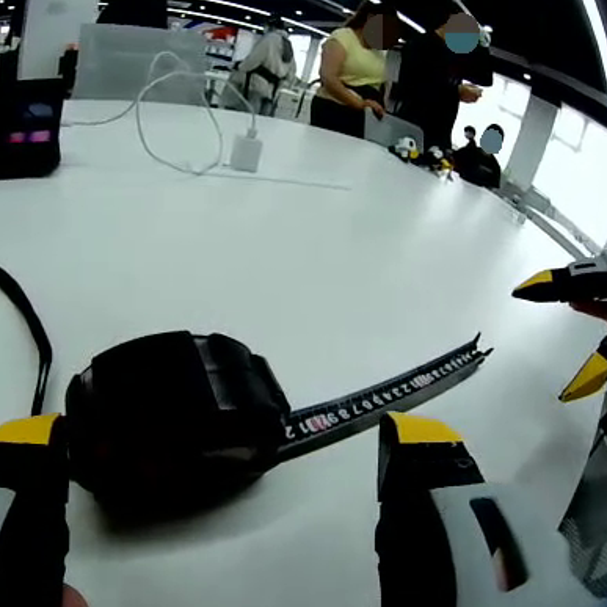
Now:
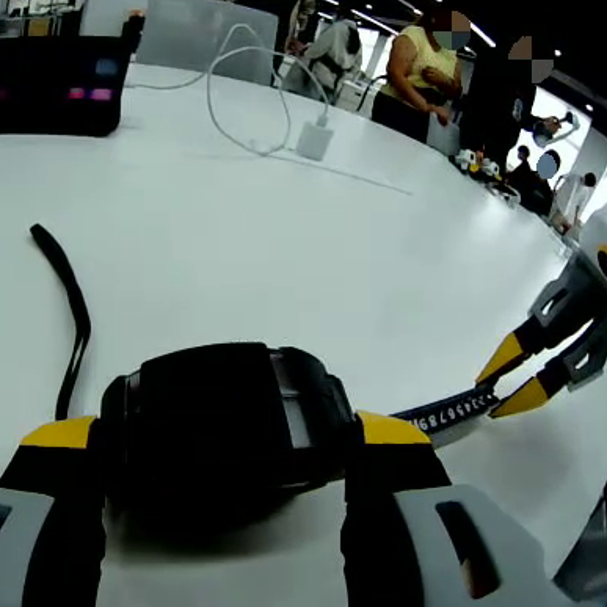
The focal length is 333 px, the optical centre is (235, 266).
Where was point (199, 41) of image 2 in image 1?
[132, 70]
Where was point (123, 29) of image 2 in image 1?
[59, 64]
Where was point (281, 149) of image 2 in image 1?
[215, 166]
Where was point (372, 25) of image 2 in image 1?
[304, 31]
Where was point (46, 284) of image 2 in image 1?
[6, 318]
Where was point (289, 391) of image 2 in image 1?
[212, 366]
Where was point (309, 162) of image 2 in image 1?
[244, 174]
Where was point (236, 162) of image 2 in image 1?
[172, 184]
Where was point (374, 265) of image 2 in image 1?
[314, 260]
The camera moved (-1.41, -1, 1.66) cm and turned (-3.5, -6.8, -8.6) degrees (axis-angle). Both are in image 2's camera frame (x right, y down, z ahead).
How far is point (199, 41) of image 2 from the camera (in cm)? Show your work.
Same point in image 1: (132, 70)
Lens distortion: too large to triangulate
Depth by eye ≈ 93.3 cm
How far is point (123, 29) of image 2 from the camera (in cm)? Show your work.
Same point in image 1: (59, 64)
Lens distortion: too large to triangulate
Depth by eye ≈ 333.9 cm
